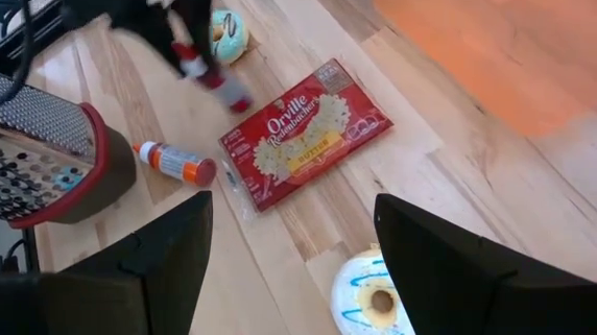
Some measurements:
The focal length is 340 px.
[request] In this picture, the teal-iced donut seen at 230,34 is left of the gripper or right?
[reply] Left.
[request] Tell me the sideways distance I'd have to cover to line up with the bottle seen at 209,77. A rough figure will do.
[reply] Left: 6 centimeters.
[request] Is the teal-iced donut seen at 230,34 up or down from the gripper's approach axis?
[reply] Up.
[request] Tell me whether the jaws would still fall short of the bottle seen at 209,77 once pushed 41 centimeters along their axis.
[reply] No.
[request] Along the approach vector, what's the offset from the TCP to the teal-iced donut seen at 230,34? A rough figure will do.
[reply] 36 centimeters.
